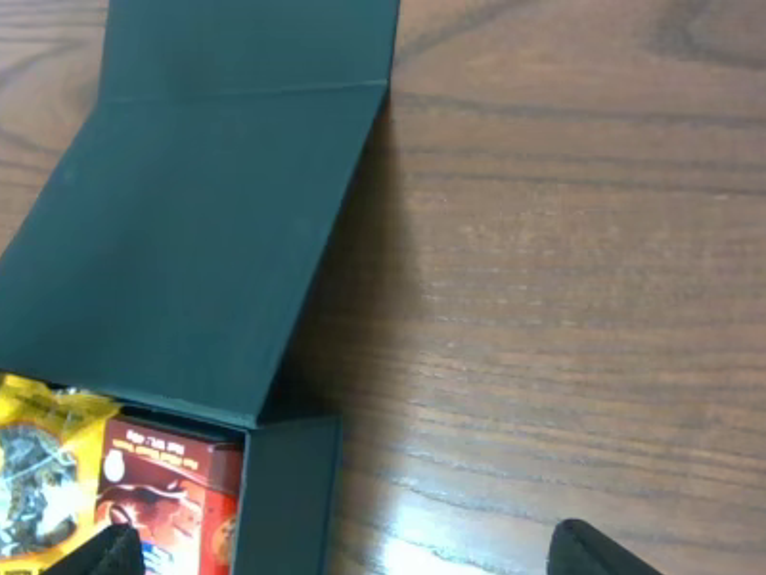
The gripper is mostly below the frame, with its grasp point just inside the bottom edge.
How far would the fingers have to move in a straight line to touch the yellow packet? Use a full sentence. -> The separation between the fingertips and the yellow packet measures 10 inches.
Find: distance between gripper tips and the red biscuit pack. Use a full sentence. -> Measured at the fingertips, my distance to the red biscuit pack is 7 inches.
